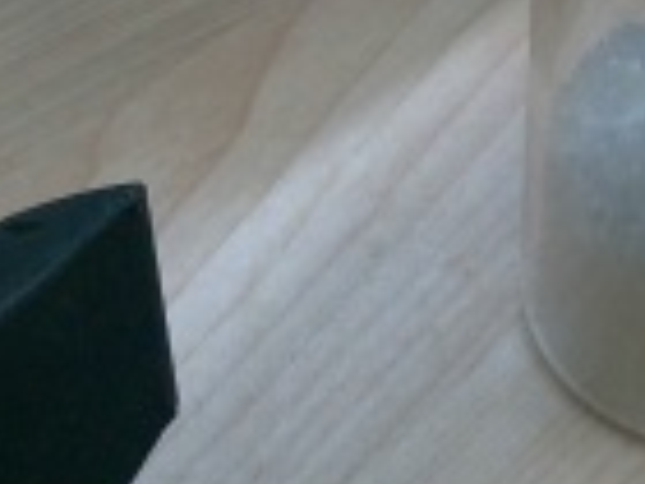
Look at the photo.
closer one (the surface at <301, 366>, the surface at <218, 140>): surface at <301, 366>
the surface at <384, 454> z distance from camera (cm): 17.1
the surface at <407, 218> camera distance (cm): 19.5
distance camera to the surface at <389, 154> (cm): 20.4
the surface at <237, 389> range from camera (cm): 18.1
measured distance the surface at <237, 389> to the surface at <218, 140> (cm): 5.6
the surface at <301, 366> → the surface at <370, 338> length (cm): 1.3
